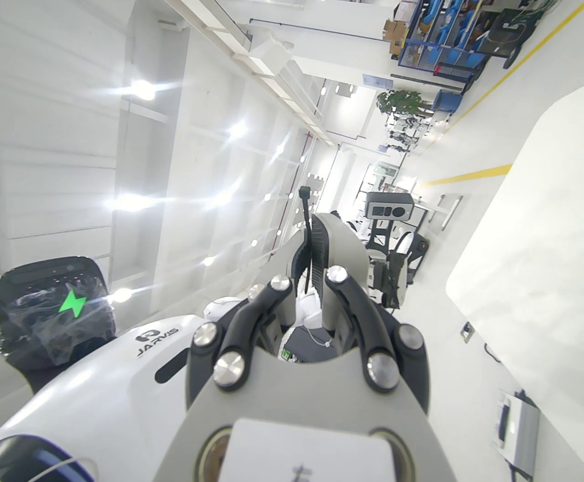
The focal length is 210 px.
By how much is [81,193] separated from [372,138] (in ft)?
27.531

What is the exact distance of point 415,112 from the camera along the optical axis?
16.747 feet

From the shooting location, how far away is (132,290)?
15.967 ft

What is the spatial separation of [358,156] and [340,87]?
105.42 inches

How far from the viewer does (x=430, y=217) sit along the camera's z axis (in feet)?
10.774

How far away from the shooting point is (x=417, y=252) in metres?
2.923

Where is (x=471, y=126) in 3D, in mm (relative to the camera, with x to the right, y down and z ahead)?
(2481, -1506, 3112)

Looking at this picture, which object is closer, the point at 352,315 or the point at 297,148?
the point at 352,315

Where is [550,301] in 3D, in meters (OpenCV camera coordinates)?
(0.397, 0.126, 0.335)

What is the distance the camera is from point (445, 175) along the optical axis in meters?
3.391

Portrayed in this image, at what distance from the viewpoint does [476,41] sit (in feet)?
10.327

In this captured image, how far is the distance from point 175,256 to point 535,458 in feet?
20.407

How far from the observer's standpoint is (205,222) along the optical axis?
18.767ft

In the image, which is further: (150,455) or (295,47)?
(295,47)

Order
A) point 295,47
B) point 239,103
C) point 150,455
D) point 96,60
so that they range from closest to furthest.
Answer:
point 150,455 < point 96,60 < point 295,47 < point 239,103

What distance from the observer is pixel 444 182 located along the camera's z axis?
3343 millimetres

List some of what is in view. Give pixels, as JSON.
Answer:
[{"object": "zip tie", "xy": [305, 197]}]

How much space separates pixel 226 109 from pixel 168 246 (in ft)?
12.309
